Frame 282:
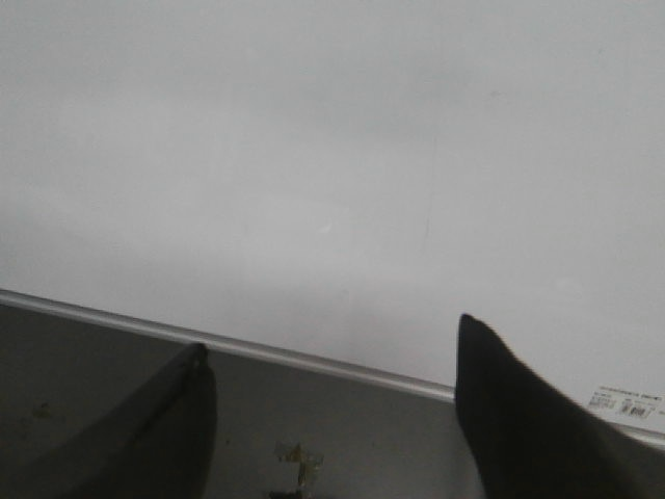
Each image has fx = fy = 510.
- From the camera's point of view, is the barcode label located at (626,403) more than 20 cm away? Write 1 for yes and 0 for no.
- 1
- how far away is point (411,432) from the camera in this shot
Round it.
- 106 cm
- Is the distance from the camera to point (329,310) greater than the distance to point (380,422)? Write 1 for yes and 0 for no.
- 0
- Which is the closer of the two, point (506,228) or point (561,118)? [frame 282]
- Point (561,118)
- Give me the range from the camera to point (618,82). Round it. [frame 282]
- 27 cm
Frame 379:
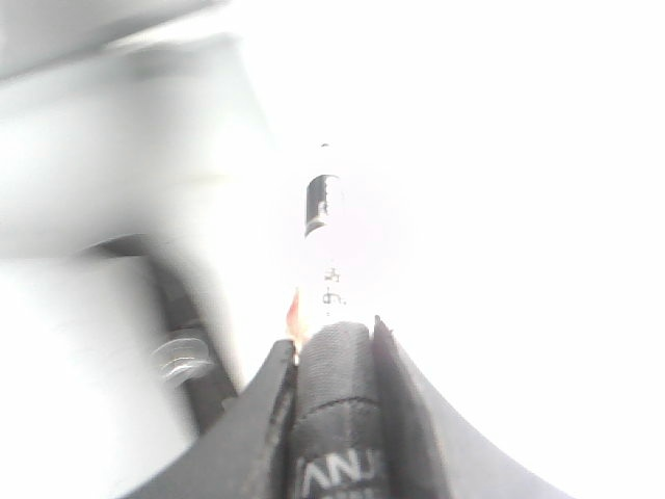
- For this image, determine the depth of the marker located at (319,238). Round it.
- 15 cm
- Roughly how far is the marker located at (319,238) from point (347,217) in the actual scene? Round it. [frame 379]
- 3 cm
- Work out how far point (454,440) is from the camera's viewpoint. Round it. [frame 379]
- 7 cm
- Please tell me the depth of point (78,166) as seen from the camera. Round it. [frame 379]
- 102 cm
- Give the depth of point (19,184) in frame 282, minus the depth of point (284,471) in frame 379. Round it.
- 32 cm
